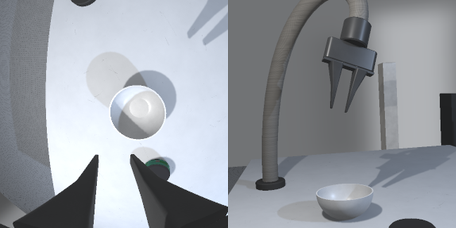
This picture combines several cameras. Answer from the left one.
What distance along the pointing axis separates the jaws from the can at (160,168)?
about 0.200 m

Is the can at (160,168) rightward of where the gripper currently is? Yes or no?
yes

